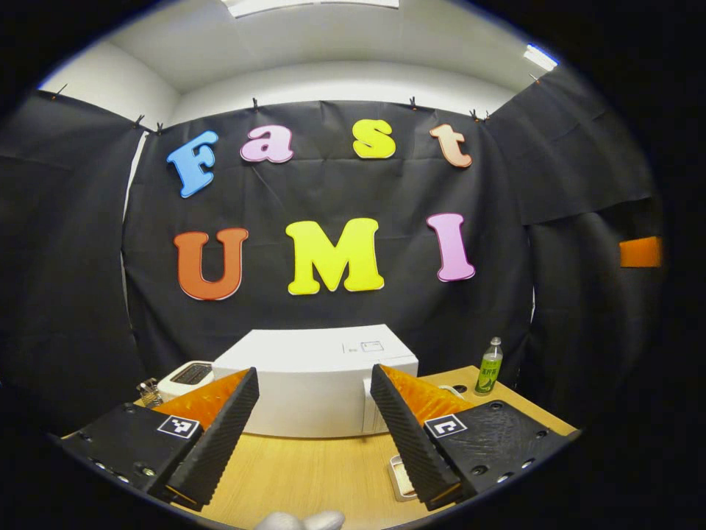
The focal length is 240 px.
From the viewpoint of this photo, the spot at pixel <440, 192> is 0.872 meters away.
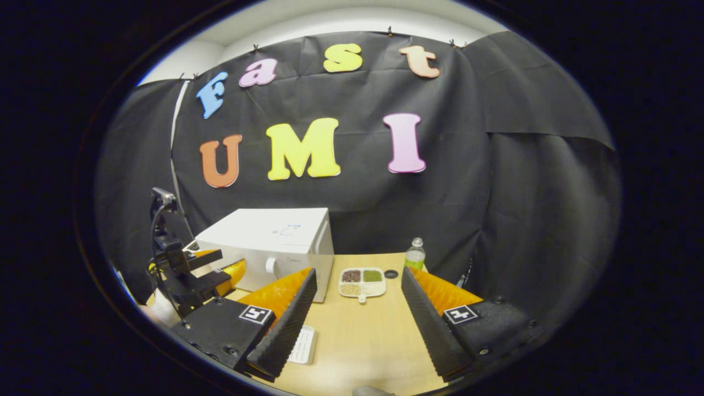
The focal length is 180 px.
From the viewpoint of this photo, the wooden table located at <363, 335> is 0.347 meters away.
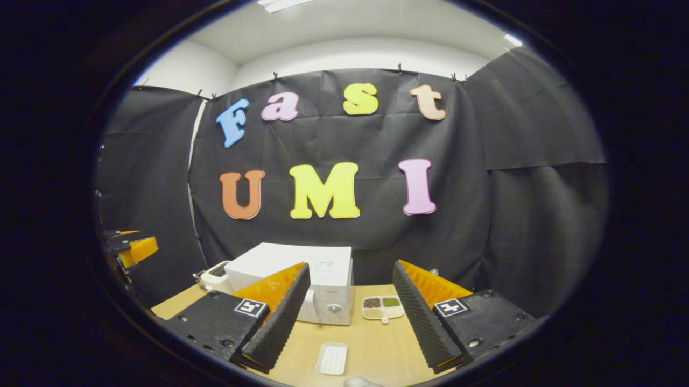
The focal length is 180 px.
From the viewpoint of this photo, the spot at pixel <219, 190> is 0.913 meters away.
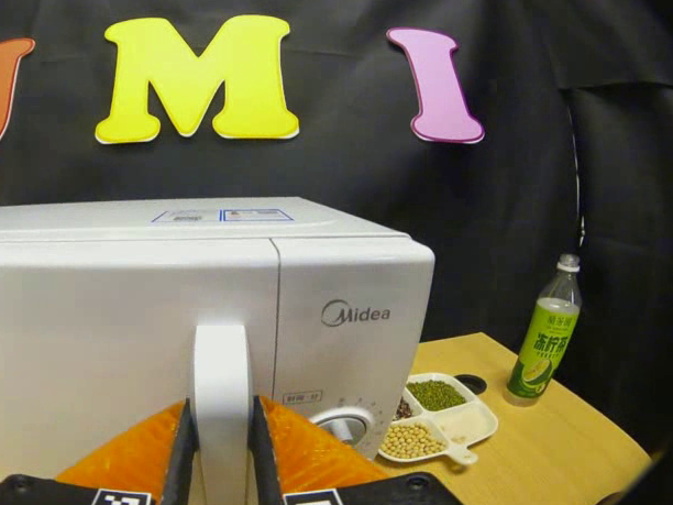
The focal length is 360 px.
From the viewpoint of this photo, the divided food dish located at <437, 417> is 0.333 meters away.
